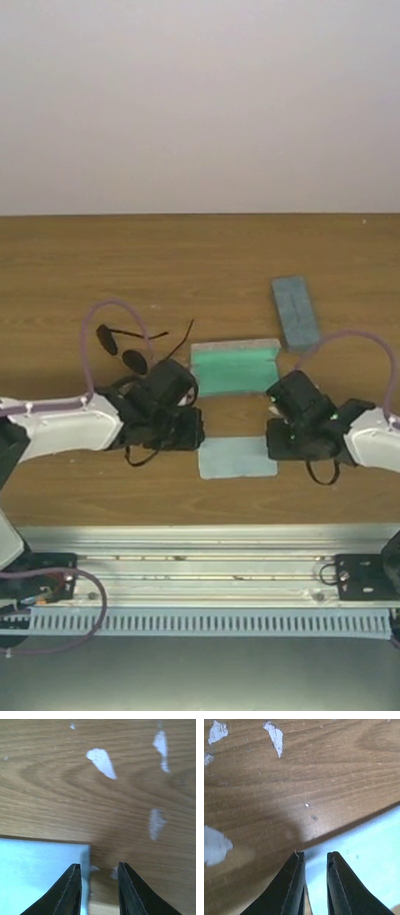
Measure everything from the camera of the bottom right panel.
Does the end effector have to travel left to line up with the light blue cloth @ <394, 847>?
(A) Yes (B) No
B
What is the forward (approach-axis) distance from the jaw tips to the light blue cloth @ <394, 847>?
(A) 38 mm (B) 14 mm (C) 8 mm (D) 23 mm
A
